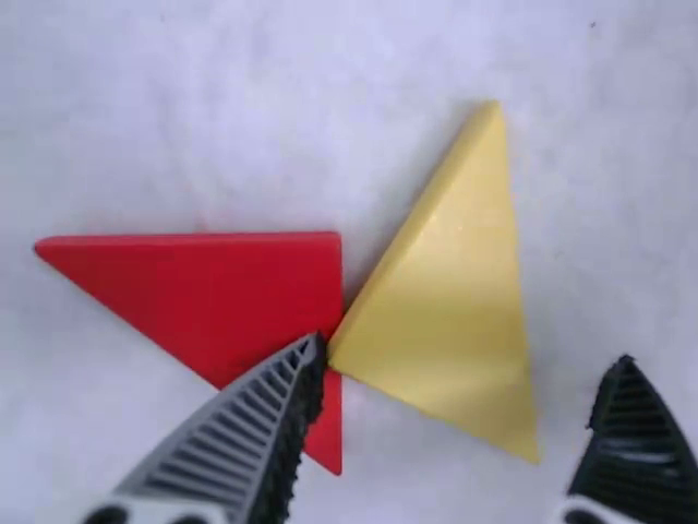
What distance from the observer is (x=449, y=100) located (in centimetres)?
10.7

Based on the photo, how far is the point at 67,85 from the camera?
10.6cm

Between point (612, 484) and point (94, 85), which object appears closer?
point (612, 484)

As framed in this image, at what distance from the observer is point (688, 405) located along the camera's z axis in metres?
0.132

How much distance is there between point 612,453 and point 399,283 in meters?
0.052

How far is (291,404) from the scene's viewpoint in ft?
0.327

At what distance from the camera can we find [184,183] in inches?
4.41

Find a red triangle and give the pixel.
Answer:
(187, 296)

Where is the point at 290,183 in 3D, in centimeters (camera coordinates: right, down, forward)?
(-1.3, -1.8, 11.2)

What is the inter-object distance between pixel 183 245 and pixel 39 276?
0.128 feet

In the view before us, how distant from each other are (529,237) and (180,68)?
0.087m

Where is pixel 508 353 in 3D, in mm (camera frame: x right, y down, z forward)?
(39, 22, 120)

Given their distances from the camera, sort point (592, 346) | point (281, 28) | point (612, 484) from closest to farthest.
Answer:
point (612, 484) → point (281, 28) → point (592, 346)

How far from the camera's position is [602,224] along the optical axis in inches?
4.57

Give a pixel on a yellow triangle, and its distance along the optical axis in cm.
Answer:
(447, 317), 11.5 cm

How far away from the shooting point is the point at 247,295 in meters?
0.115

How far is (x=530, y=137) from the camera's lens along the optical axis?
110 millimetres

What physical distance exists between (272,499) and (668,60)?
0.388 feet
